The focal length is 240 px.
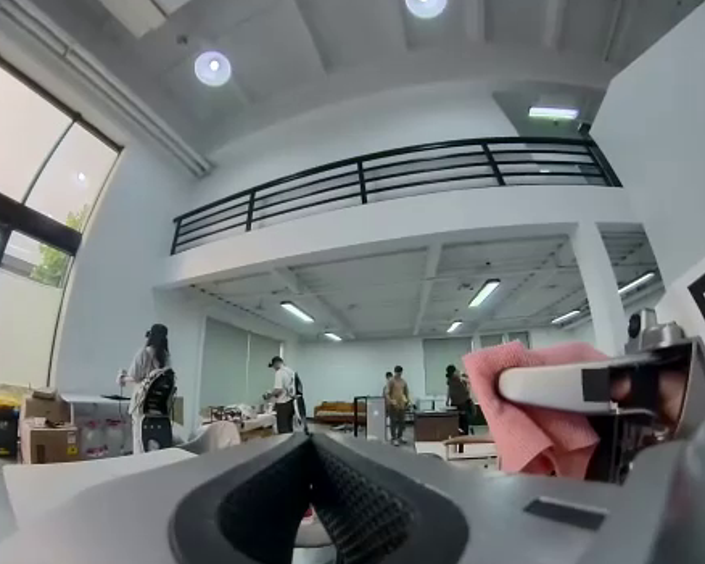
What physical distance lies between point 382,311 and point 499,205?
3.50m

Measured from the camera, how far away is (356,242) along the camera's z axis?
2.46 m

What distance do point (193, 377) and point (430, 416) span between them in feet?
14.42

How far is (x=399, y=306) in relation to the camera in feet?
16.84

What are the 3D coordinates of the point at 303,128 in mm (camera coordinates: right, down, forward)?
(-708, -2515, 3643)

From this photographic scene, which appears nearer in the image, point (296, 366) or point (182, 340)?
point (182, 340)

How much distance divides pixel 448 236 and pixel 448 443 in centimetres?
181.5

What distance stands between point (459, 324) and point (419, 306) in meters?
1.86

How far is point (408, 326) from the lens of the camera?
258.07 inches

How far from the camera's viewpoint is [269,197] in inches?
126.17

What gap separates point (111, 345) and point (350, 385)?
5.49m

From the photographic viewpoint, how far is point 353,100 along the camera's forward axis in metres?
3.56

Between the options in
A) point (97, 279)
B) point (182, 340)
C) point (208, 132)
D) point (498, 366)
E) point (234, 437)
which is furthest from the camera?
point (208, 132)

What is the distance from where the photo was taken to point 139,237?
2827 millimetres

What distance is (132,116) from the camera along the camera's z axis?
2529mm

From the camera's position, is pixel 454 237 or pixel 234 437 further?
pixel 454 237

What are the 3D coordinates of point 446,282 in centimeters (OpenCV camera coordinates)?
(160.5, -0.7, 415.1)

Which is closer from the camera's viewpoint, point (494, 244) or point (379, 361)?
point (494, 244)

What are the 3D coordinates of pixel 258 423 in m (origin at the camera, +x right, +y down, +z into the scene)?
(-1.927, 2.975, 4.346)

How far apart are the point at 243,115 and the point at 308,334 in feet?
17.69

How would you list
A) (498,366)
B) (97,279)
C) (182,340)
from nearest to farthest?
1. (498,366)
2. (97,279)
3. (182,340)

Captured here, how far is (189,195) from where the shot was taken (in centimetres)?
391.4

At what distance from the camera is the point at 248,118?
12.876 feet
